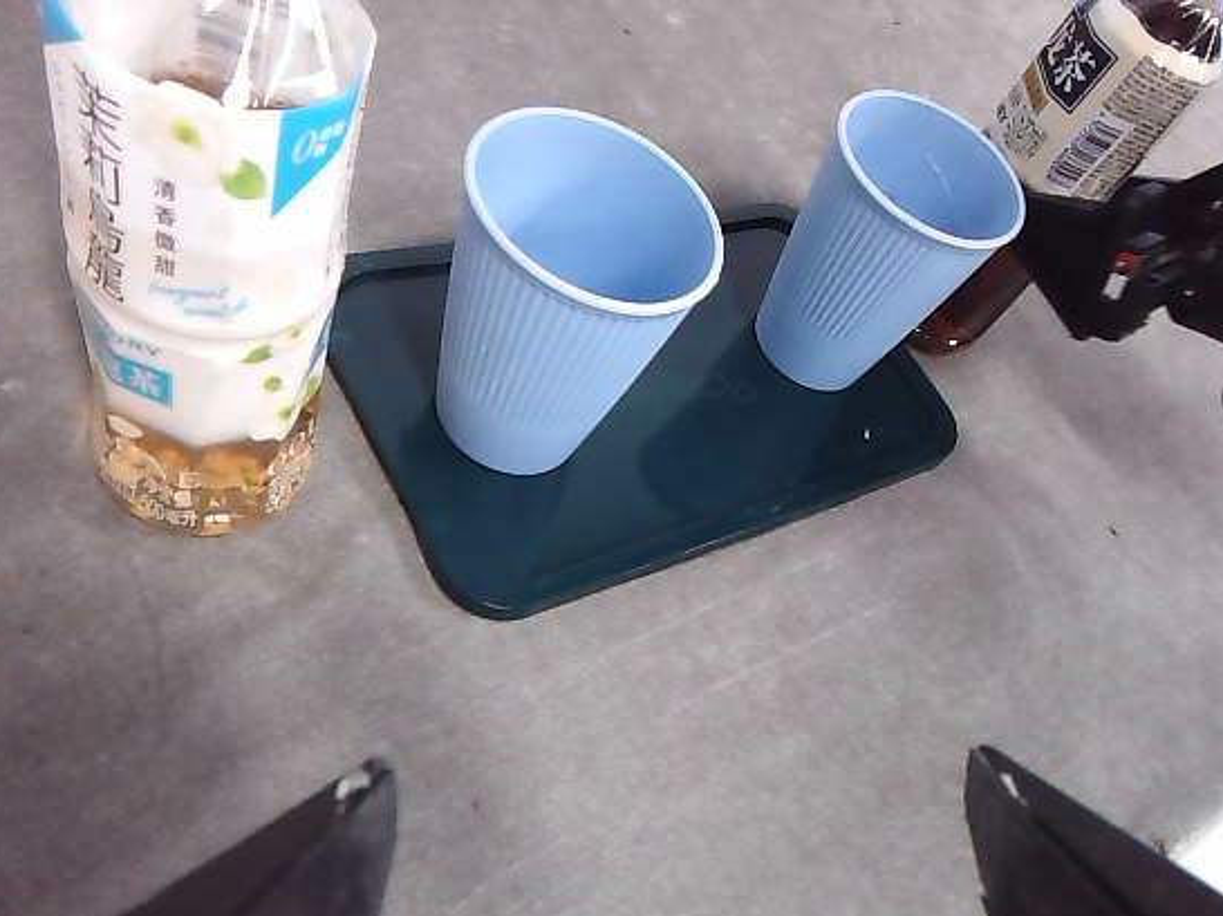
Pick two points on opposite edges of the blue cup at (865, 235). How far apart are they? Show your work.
Real span ~ 7.1 cm
Edges: (816, 182), (933, 308)
Span in pixels = sqrt((933 - 816)**2 + (308 - 182)**2) = 172 px
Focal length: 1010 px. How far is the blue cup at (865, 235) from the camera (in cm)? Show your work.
Distance from the camera = focal length * real span / span in pixels = 1010 * 7.1 / 172 = 41.7 cm
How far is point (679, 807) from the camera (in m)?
0.346
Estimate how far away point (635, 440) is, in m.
0.415
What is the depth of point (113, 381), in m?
0.268
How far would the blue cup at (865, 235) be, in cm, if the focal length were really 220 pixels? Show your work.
Distance from the camera = focal length * real span / span in pixels = 220 * 7.1 / 172 = 9.1 cm
